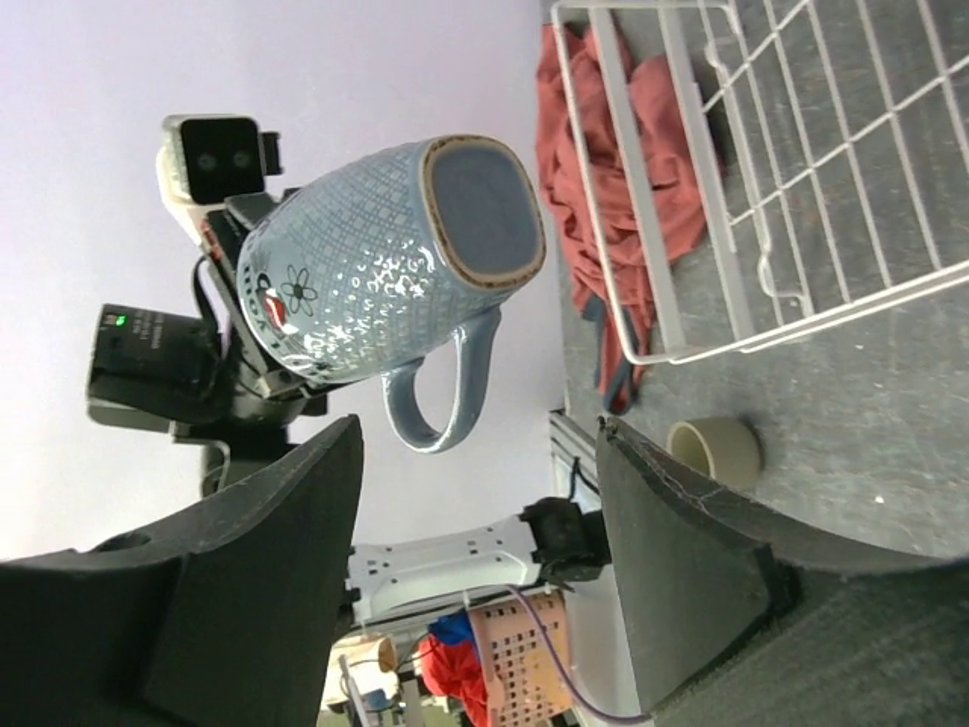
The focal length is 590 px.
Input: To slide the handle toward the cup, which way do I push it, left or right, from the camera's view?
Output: right
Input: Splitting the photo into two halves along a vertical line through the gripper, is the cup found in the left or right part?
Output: right
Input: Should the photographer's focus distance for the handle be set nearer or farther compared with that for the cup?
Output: nearer
